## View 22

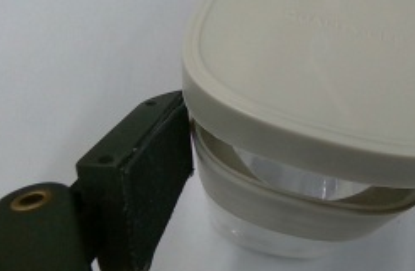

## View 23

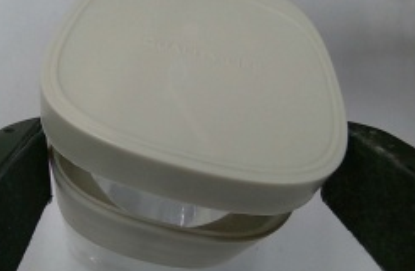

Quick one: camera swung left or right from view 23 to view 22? Left.
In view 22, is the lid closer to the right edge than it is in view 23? Yes.
